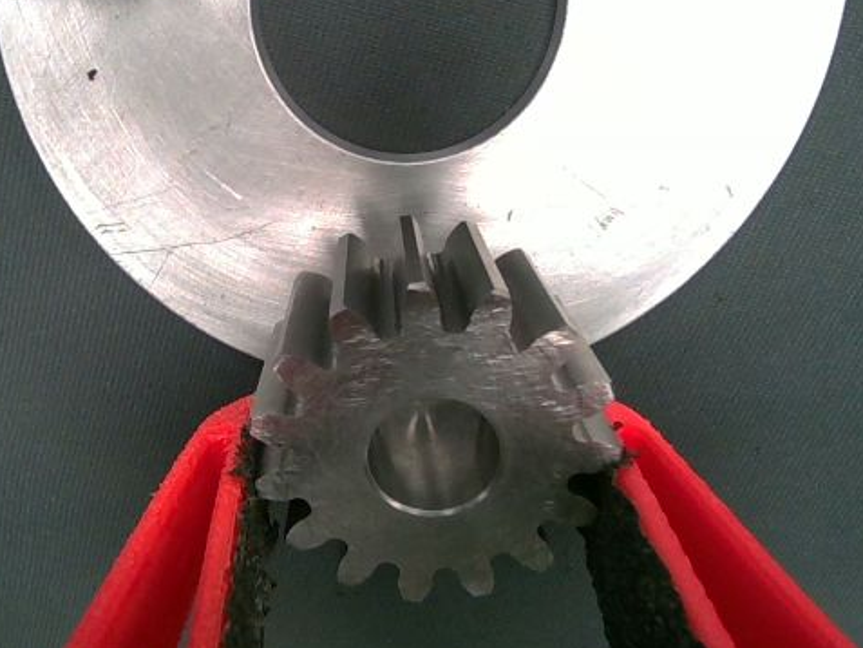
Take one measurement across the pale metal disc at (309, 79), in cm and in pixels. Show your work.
True size: about 13.6 cm
Endpoints: (11, 79), (822, 79)
Apparent size = 822 - 11 = 811 px
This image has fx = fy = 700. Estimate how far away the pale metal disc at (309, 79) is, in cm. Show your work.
Depth = focal length * true size / apparent size = 700 * 13.6 / 811 = 11.7 cm
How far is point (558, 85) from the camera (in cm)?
11.6
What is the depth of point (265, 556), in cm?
7.9
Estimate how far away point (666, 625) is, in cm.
6.5
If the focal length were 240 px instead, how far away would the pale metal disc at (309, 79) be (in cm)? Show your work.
Depth = focal length * true size / apparent size = 240 * 13.6 / 811 = 4.0 cm
